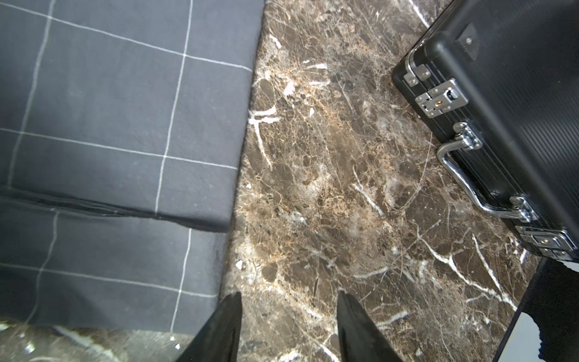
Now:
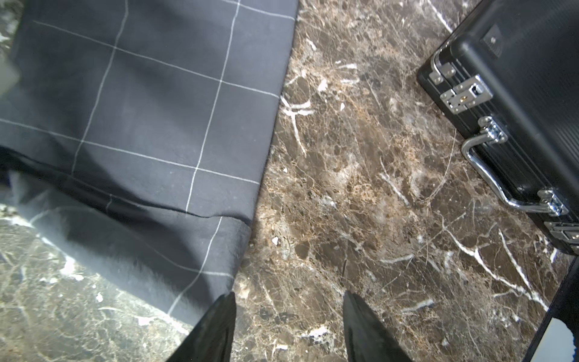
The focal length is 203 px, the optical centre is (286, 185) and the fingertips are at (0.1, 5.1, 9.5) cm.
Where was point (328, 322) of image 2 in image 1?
[300, 345]
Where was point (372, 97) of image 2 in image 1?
[344, 101]
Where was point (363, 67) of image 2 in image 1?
[334, 67]
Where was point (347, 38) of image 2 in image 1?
[316, 34]
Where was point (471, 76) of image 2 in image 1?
[446, 80]
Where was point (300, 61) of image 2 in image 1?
[263, 61]
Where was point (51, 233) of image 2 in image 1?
out of view
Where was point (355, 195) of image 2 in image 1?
[327, 209]
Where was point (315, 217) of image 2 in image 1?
[283, 235]
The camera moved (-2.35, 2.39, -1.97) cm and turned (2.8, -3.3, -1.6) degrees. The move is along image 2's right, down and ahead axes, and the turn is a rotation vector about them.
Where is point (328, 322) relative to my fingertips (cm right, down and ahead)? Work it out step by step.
Match in image 1: (300, 345)
Lens distortion: small
Corrected for the turn = (300, 345) rotated by (-2.8, 3.3, 1.6) degrees = (308, 363)
Parallax in y = 363 − 322 = 41 px
Pixels from centre = 363 − 185 = 178 px
Depth = (focal length × move down − pixels from centre × move ahead) ÷ parallax = (203 × 2.39 − 178 × (-1.97)) ÷ 41 = (485.17 − (-350.66)) ÷ 41 = 835.83 ÷ 41 = 20.4 cm
Right of the camera ≈ 4.2 cm
Down from the camera ≈ 12.9 cm
Offset = (right, down, depth) − fingertips = (4.2, 12.9, 20.4) − (0.1, 5.1, 9.5) = (4.1, 7.8, 10.9) cm
Between the fingers? no
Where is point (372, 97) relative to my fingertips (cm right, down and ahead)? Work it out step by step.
Match in image 1: (344, 101)
Lens distortion: small, but non-square pixels can throw off triangulation
Depth by eye ≈ 23.9 cm
Right of the camera ≈ 10.2 cm
Down from the camera ≈ -9.6 cm
Offset = (right, down, depth) − fingertips = (10.2, -9.6, 23.9) − (0.1, 5.1, 9.5) = (10.1, -14.7, 14.4) cm
Between the fingers? no
